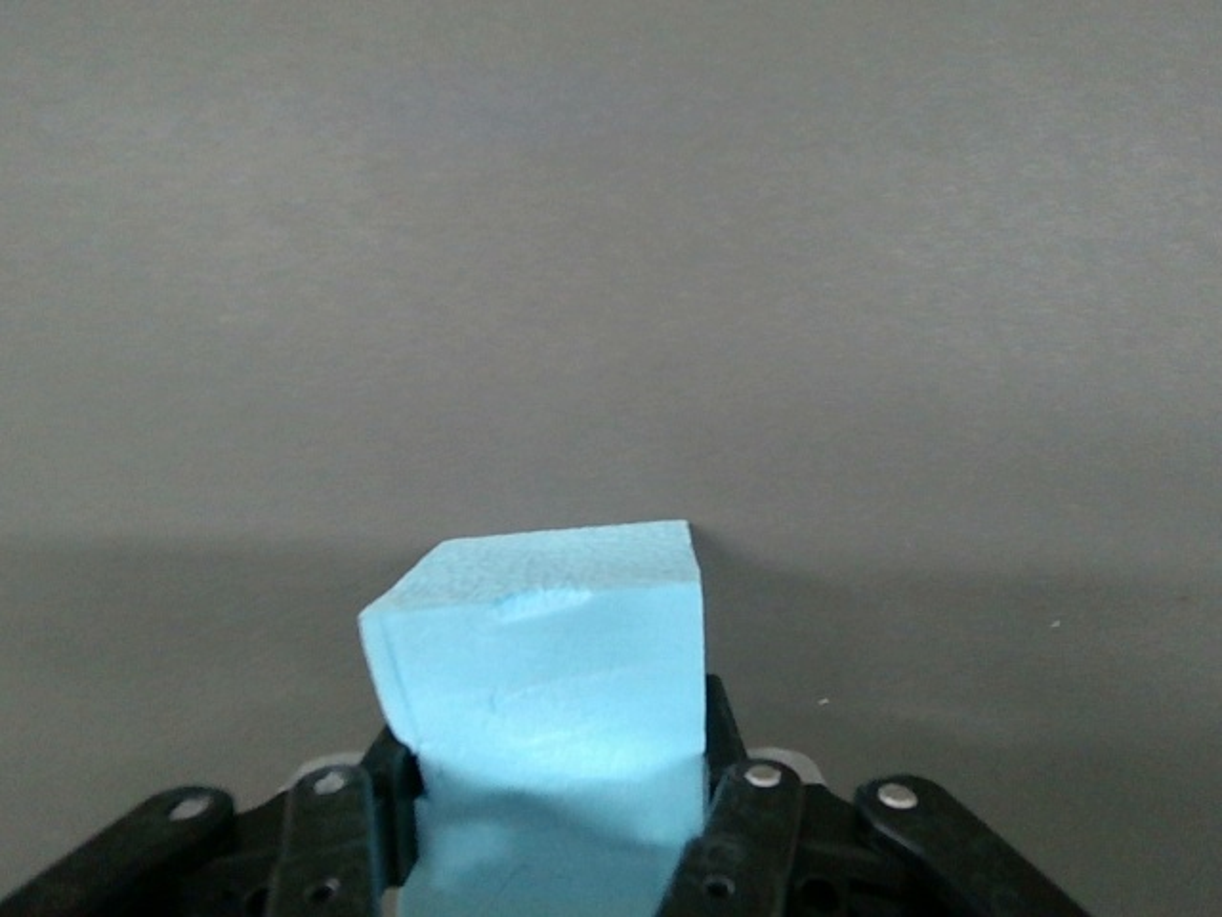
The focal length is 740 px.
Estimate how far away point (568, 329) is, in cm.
17.8
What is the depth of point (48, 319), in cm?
18.1
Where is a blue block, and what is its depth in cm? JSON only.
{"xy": [537, 658], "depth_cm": 12.5}
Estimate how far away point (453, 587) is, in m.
0.135
